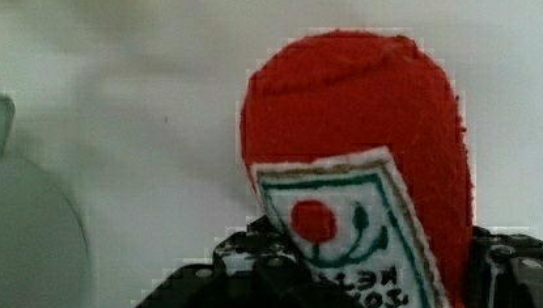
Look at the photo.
1. What's the depth of the spot at pixel x=173, y=283 in this frame in m? Answer in JSON.
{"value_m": 0.101}
2. Need depth of the Ketchup seen at x=360, y=119 from the camera. (in m) Answer in JSON.
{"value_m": 0.106}
3. Report the depth value at the spot at pixel x=342, y=117. (in m) Answer in JSON.
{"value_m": 0.107}
4. At what distance from the camera does the spot at pixel x=250, y=260 appear in m? Answer in JSON.
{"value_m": 0.110}
5. How far is the spot at pixel x=173, y=283 located from the Ketchup seen at x=360, y=119 in m? Answer in JSON.
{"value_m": 0.063}
6. Is the spot at pixel x=393, y=189 more than 0.07 m from where the picture was taken? Answer in JSON.
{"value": true}
7. Need depth of the spot at pixel x=416, y=197 from the camera. (in m) Answer in JSON.
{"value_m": 0.109}
